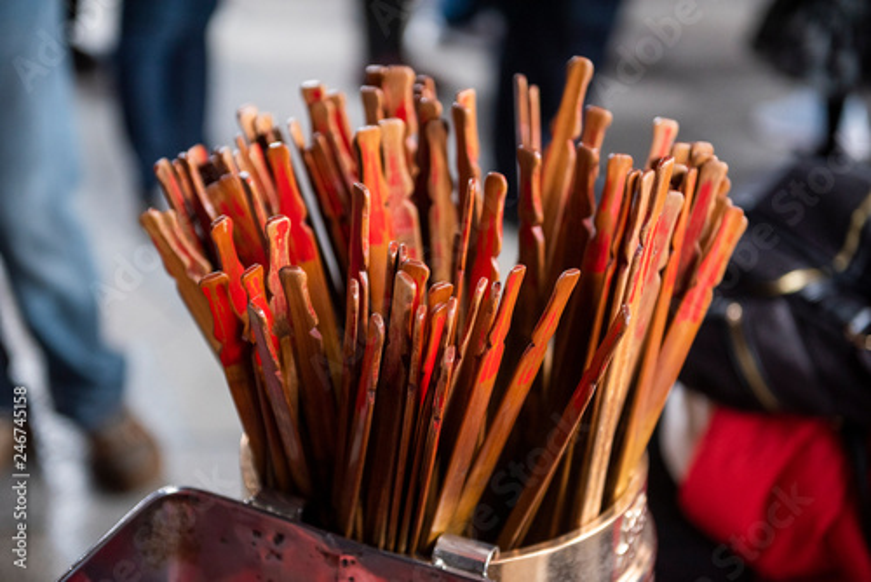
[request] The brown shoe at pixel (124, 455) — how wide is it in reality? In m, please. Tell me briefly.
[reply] Around 0.11 meters, I'd say.
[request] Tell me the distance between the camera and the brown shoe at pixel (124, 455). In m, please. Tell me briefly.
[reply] Looks like 1.96 meters.
